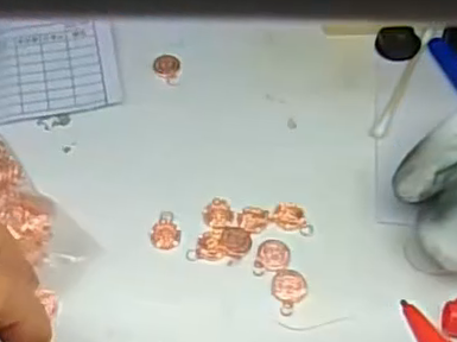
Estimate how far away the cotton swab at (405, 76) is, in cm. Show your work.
Edge pixels: (429, 27), (374, 138)
Real size ≈ 5.4 cm
Size in pixels = √((429 - 374)² + (138 - 27)²) = 124 px
Focal length ≈ 740 px
Depth = focal length · real size / size in pixels = 740 · 5.4 / 124 = 32.2 cm
